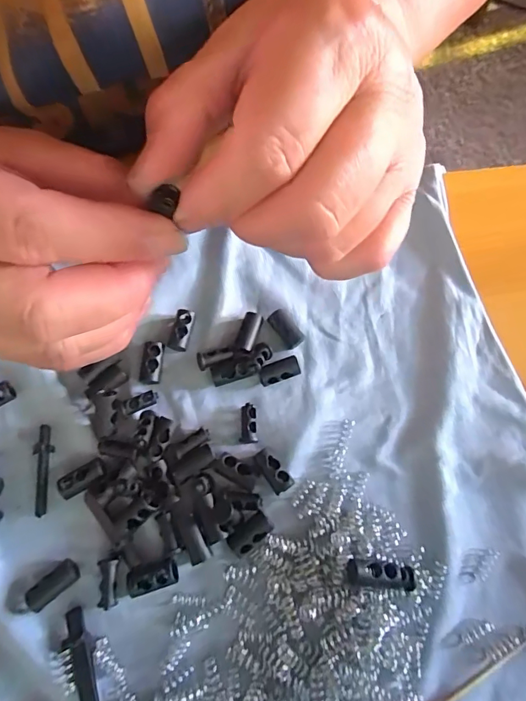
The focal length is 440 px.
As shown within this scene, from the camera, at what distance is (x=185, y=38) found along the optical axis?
0.526 feet

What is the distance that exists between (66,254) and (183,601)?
134mm

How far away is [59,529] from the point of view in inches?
7.06

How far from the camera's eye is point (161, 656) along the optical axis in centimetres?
16.7

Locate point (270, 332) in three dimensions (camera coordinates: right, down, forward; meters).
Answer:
(0.003, -0.009, 0.202)

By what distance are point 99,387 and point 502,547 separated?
177mm

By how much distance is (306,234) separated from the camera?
0.12m

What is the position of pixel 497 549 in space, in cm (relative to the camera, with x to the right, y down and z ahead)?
(9.3, 7.9, 18.1)

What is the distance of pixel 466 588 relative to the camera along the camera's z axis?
0.18 m

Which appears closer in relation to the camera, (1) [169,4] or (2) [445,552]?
(1) [169,4]

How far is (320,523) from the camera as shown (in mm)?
178

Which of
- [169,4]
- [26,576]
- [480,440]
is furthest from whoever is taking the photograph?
[480,440]

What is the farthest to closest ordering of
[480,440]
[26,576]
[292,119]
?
[480,440], [26,576], [292,119]

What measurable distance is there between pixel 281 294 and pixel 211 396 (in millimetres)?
58

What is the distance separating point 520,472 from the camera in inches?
7.42

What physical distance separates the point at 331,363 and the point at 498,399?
7.4 cm

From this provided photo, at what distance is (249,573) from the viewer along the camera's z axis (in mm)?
174

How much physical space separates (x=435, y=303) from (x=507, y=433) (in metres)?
0.07

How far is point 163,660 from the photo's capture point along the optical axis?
6.53 inches

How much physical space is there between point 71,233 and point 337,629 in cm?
16.2

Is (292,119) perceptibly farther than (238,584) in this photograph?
No

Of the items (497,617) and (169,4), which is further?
(497,617)

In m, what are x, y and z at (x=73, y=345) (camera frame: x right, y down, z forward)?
(-0.060, -0.002, 0.138)
